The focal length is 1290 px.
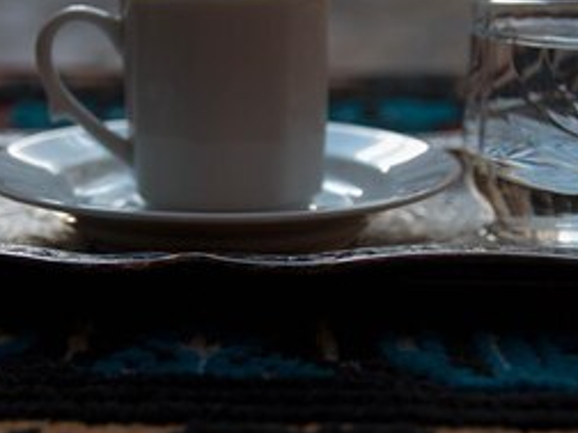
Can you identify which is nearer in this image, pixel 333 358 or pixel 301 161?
pixel 333 358

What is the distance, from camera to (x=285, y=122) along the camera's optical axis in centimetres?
49

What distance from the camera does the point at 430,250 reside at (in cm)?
43

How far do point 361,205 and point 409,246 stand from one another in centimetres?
3

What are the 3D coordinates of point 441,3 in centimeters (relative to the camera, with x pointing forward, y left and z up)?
(230, -27, 38)

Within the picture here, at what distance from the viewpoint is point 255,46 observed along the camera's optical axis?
0.48 m

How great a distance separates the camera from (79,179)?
53 centimetres

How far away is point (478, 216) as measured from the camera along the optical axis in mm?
524

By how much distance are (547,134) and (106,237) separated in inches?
6.5

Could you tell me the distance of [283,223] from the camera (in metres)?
0.45

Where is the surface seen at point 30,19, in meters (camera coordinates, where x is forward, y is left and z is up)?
(2.11, 0.43, 0.33)

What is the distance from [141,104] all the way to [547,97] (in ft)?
0.50

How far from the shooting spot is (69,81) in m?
1.04

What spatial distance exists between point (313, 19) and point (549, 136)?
0.32 feet

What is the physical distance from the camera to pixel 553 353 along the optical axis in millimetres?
417

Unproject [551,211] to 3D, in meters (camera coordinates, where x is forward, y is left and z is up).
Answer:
(0.47, -0.10, 0.00)

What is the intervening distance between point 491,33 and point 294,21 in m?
0.07

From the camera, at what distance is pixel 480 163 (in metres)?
0.49

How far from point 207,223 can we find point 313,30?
0.09 metres
